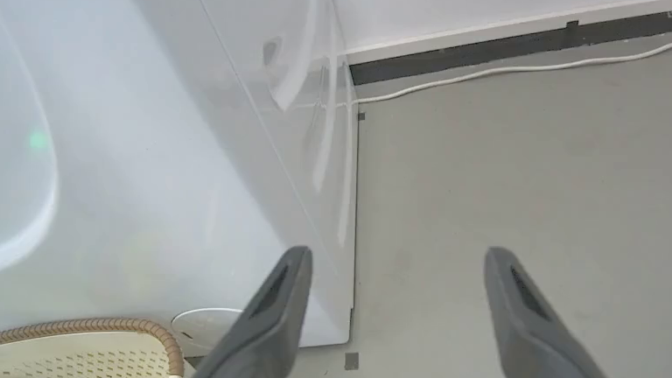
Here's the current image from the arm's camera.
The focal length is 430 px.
So how far away from us is the spot at pixel (x=72, y=150) in this picture?
A. 26.9 cm
B. 13.5 cm
A. 26.9 cm
Which one is deeper in the image, the spot at pixel (x=169, y=186) or the spot at pixel (x=273, y=26)?
A. the spot at pixel (x=273, y=26)
B. the spot at pixel (x=169, y=186)
A. the spot at pixel (x=273, y=26)
the spot at pixel (x=316, y=40) further than 27 cm from cam
A. Yes
B. No
A. Yes
Along the viewing direction, how far away is the spot at pixel (x=152, y=5)?
A. 56.8 cm
B. 34.5 cm
C. 21.0 cm
D. 12.8 cm
C. 21.0 cm
Is the spot at pixel (x=473, y=96) less than 100 cm from the camera?
A. Yes
B. No
A. Yes
